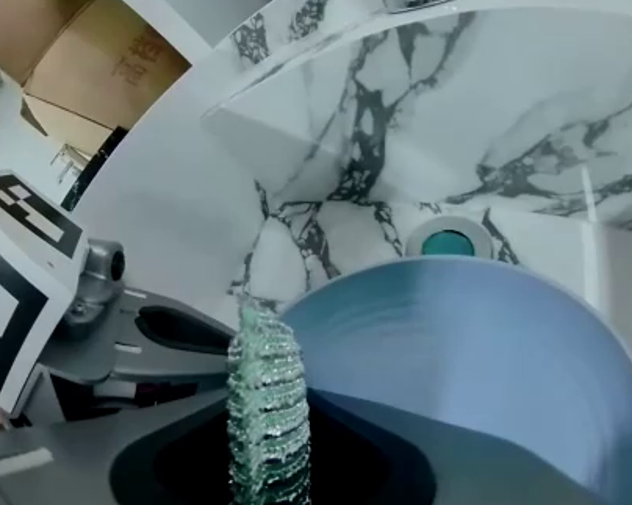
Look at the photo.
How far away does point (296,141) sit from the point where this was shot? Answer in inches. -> Depth: 7 inches.
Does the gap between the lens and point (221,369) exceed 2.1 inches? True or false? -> True.
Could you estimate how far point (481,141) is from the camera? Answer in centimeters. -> Roughly 12 centimeters from the viewpoint.
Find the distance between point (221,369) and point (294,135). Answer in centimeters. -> Around 17 centimeters, point to point.
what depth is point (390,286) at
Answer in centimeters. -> That's 14 centimeters.
